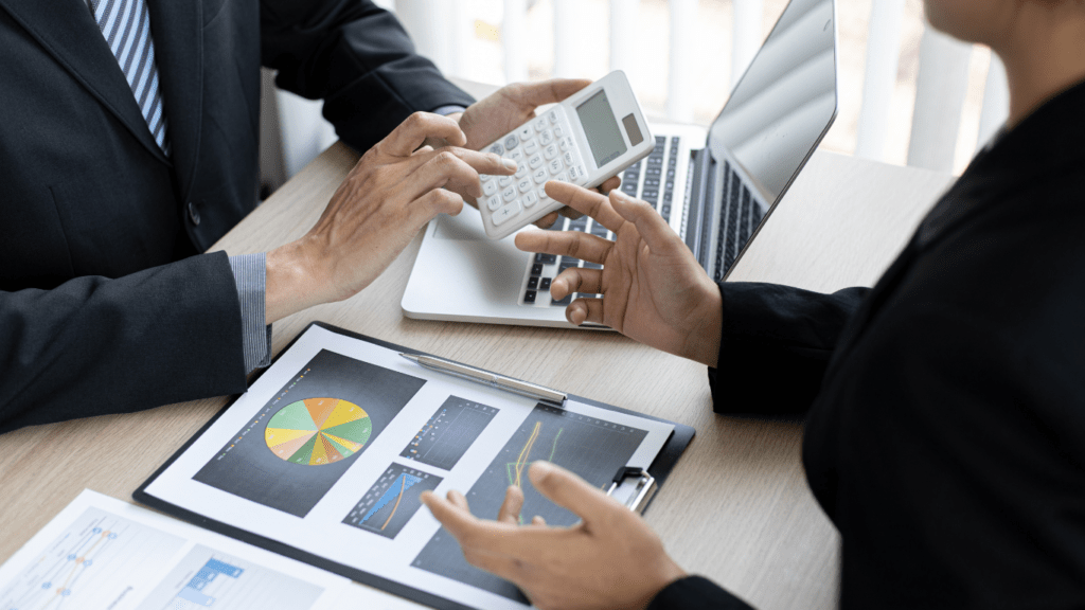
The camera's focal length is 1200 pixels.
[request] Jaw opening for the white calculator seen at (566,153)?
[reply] 2.8 inches
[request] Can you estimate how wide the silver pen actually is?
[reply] 0.3 inches
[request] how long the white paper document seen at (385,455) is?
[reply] 12.6 inches
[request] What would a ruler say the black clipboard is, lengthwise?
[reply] 13.7 inches
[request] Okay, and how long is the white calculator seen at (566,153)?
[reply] 6.1 inches
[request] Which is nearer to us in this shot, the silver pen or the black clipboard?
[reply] The black clipboard
